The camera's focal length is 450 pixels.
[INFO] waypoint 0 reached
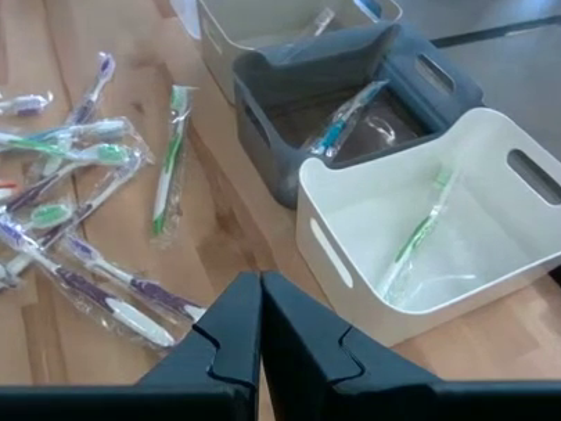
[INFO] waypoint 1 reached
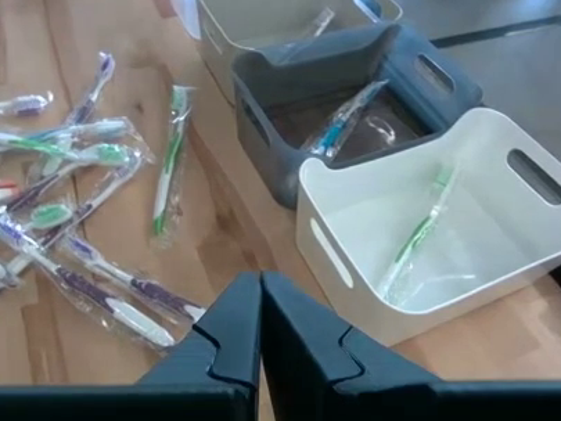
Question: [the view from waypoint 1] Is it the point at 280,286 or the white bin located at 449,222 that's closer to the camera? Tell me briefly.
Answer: Going with the point at 280,286.

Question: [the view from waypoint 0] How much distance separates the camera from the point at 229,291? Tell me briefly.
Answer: Looks like 9.0 cm.

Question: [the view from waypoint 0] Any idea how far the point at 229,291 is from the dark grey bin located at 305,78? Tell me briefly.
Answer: Roughly 41.2 cm.

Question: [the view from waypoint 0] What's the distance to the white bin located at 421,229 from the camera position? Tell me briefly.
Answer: I'd say 39.9 cm.

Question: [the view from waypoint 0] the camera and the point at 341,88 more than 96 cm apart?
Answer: No

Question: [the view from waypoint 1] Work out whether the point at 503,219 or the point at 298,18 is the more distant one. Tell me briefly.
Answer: the point at 298,18

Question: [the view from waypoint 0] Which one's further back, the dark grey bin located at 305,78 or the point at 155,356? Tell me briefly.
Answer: Farther: the dark grey bin located at 305,78

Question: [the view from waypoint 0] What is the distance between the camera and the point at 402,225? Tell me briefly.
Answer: Maybe 41.3 cm.

